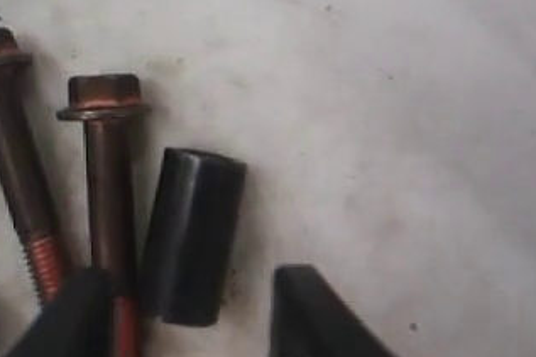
If you cut the photo in half but wanted to keep the loose bolt at x=105, y=193, which half would you throw away, left or right?
=> right
From the viewpoint of someone looking out from the camera, is the loose bolt at x=105, y=193 on their left or right?
=> left
